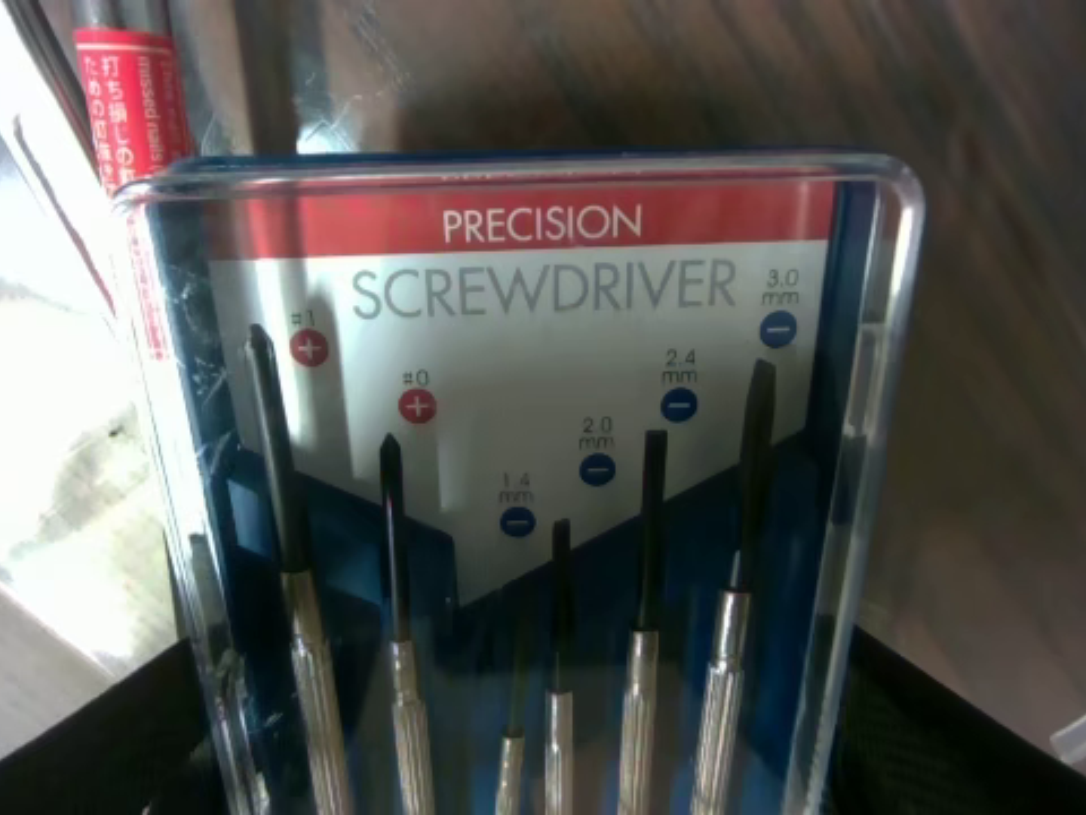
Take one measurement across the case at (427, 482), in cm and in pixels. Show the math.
Physical size ≈ 7.0 cm
Opposite edges: (164, 482), (876, 482)
Size in pixels = 876 − 164 = 712 px
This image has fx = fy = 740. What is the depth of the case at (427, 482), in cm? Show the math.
Distance = focal length × physical size / size in pixels = 740 × 7.0 / 712 = 7.3 cm
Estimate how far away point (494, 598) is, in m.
0.078
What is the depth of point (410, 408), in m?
0.072
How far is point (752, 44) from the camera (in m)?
0.089
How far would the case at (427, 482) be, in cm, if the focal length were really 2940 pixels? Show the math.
Distance = focal length × physical size / size in pixels = 2940 × 7.0 / 712 = 28.9 cm
